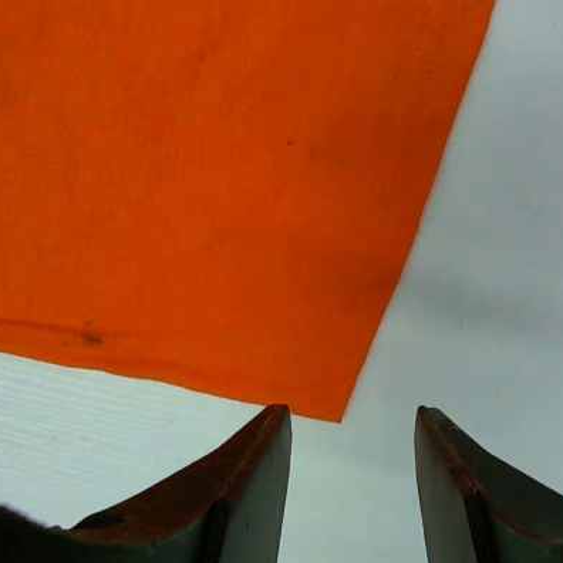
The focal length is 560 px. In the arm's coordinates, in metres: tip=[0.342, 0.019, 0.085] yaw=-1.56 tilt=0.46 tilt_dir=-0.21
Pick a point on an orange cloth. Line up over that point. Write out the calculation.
Orange cloth: at (171, 191)
Spot straight below the gripper: (330, 308)
Gap right in the picture ~ -0.056 m
Gap up in the picture ~ 0.049 m
Picture right, in the arm's axes = (cos(yaw), sin(yaw)) = (cos(-1.56), sin(-1.56)) = (0.011, -1.000)
Picture up, in the arm's axes = (-sin(yaw), cos(yaw)) = (1.000, 0.011)
Move = gap right * picture right + gap up * picture up = -0.056 * (0.011, -1.000) + 0.049 * (1.000, 0.011) = (0.048, 0.057) m
New position = tip + move = (0.342, 0.019) + (0.048, 0.057) = (0.390, 0.076) m
Length of the move = sqrt(0.048**2 + 0.057**2) = 0.075 m
Lined up before the move (within 0.02 m)? 0.075 >= 0.02, so no
